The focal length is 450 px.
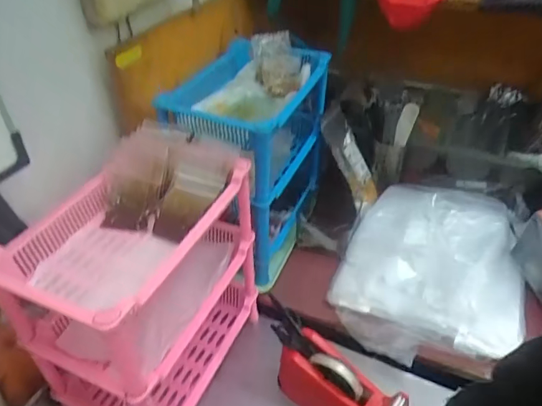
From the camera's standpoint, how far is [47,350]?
0.57 m

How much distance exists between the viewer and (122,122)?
71.8 centimetres

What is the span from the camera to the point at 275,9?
997mm

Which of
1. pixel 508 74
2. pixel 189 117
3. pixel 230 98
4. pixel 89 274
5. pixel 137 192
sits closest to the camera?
pixel 89 274

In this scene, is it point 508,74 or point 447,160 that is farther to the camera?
point 508,74

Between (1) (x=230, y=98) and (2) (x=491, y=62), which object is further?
(2) (x=491, y=62)

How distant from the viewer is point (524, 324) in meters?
0.73

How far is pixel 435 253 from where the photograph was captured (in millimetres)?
833

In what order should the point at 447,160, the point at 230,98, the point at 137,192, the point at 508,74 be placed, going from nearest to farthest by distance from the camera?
the point at 137,192 < the point at 230,98 < the point at 447,160 < the point at 508,74

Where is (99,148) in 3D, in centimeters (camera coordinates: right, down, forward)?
(-27.9, -8.9, 74.1)

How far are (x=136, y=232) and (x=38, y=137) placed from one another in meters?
0.27

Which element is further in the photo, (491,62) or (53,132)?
(491,62)

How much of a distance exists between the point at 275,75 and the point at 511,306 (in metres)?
0.58

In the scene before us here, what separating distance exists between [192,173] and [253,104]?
27.5cm

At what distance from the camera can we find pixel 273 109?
0.83m

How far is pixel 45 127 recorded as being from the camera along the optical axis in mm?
708

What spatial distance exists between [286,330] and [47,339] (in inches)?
13.06

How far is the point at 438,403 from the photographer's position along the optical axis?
715 mm

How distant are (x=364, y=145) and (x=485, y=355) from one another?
500 mm

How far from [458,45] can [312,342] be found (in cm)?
69.3

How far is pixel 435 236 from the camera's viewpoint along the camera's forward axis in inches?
33.54

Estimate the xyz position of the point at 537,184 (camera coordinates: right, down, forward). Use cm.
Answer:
(58.2, -4.0, 99.2)

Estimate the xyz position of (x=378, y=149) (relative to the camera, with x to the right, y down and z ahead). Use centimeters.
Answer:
(23.9, -12.0, 101.1)
